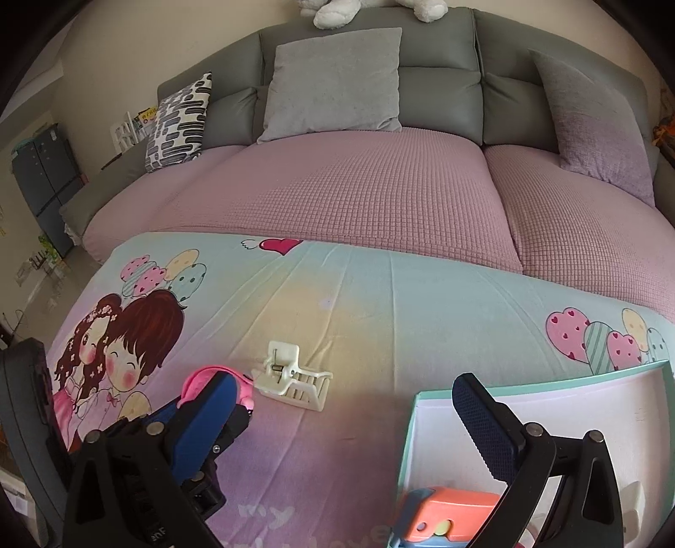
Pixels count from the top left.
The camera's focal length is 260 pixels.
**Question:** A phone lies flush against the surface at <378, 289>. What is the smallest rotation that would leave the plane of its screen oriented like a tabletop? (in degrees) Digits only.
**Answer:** 0

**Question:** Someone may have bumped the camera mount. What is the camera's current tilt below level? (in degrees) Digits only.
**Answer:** 46

